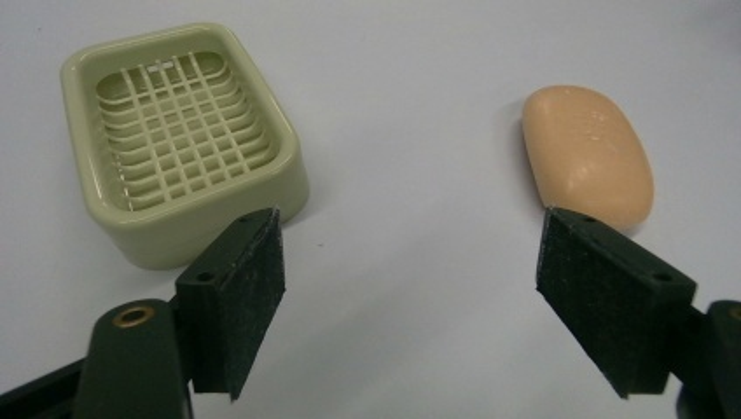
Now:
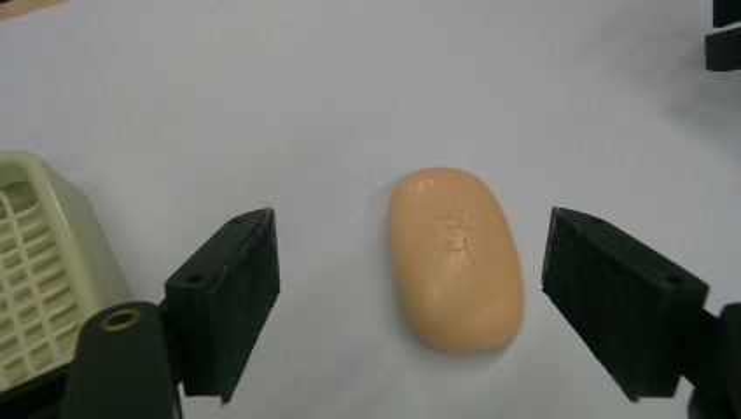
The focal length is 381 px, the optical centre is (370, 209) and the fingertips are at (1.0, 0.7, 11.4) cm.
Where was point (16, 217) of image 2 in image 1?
[205, 78]
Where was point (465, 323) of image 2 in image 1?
[605, 198]
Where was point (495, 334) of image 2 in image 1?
[631, 211]
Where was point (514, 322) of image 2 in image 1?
[646, 205]
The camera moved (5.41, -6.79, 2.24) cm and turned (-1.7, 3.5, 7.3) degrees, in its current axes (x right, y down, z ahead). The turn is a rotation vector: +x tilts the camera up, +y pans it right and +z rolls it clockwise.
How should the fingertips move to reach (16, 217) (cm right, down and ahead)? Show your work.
Same point in image 1: (205, 78)
Lens distortion: small
Corrected for the turn = (205, 78) rotated by (1.7, -3.5, -7.3) degrees = (158, 86)
Disparity in x = 158 - 16 = 142 px
Pixels from centre = 158 - 370 = -212 px
Depth = (focal length * move right - pixels from centre * move ahead) / disparity = (381 * 5.41 - (-212) * 2.24) / 142 = (2061.21 - (-474.88)) / 142 = 2536.09 / 142 = 17.9 cm
Right of the camera ~ -16.8 cm
Down from the camera ~ 0.4 cm
From the fingertips = (right, down, depth) - fingertips = (-16.8, 0.4, 17.9) - (1.0, 0.7, 11.4) = (-17.8, -0.3, 6.5) cm
Would closing now pinch that exact spot? no
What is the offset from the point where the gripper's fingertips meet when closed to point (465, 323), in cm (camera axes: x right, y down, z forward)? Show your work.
Same point in image 1: (605, 198)
Lens distortion: small
Corrected for the turn = (605, 198) rotated by (1.7, -3.5, -7.3) degrees = (571, 160)
Disparity in y = 160 - 323 = -163 px
Pixels from centre = 160 - 209 = -49 px
Depth = (focal length * move down - pixels from centre * move ahead) / disparity = (381 * (-6.79) - (-49) * 2.24) / (-163) = (-2586.99 - (-109.76)) / (-163) = -2477.23 / (-163) = 15.2 cm
Right of the camera = (x - centre x) * depth / focal length = (465 - 370) * 15.2 / 381 = 3.8 cm
Down from the camera = (y - centre y) * depth / focal length = (323 - 209) * 15.2 / 381 = 4.5 cm
From the fingertips = (right, down, depth) - fingertips = (3.8, 4.5, 15.2) - (1.0, 0.7, 11.4) = (2.8, 3.8, 3.8) cm
Would closing now pinch that exact spot? no
